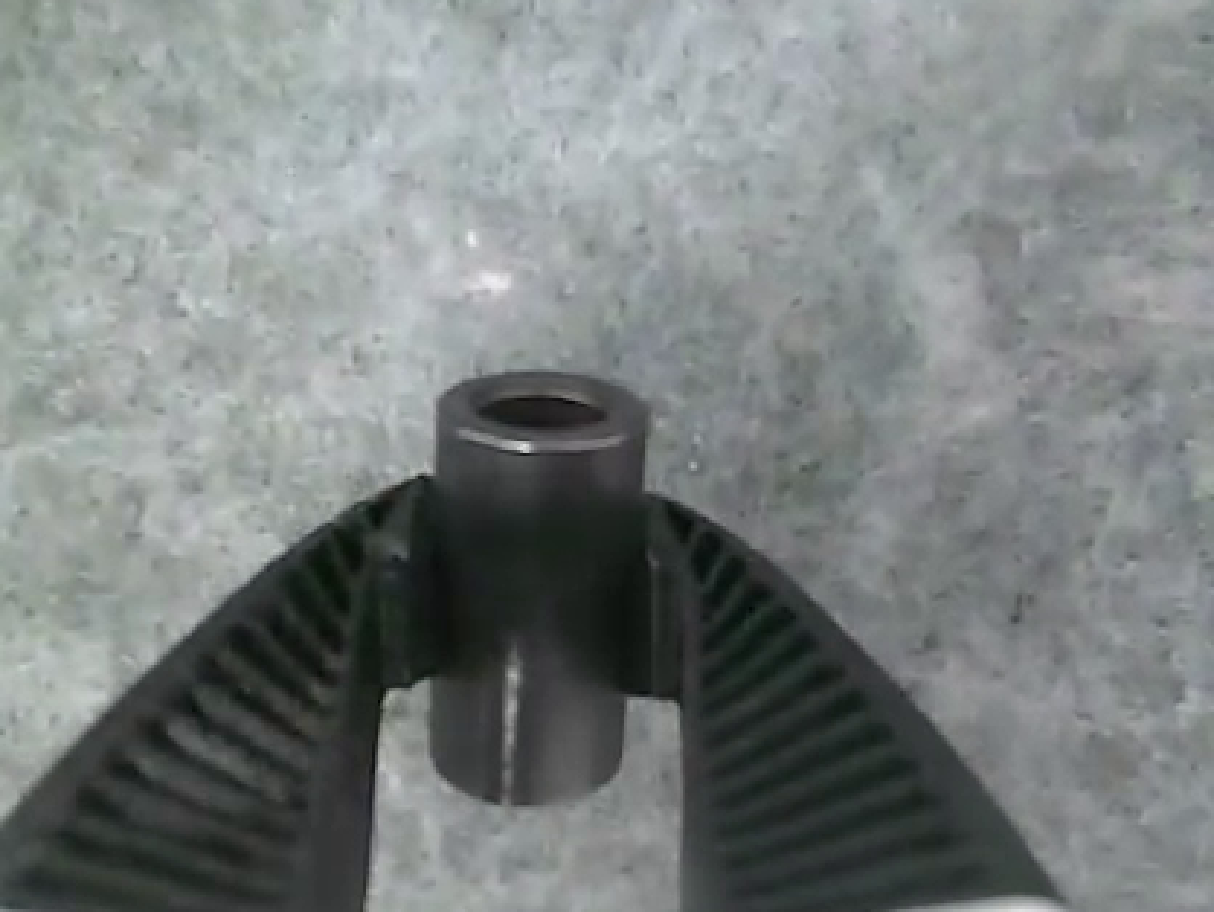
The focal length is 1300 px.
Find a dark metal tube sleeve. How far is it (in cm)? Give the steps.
Location: (538, 477)
Edge pixels: (531, 803), (542, 374)
Size in the image = √((542 − 531)² + (803 − 374)²) = 429 px
Physical size ≈ 3.9 cm
Depth = focal length × physical size / size in the image = 1300 × 3.9 / 429 = 11.8 cm
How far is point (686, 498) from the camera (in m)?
0.143
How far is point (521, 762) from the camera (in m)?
0.118
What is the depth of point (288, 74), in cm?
14.4
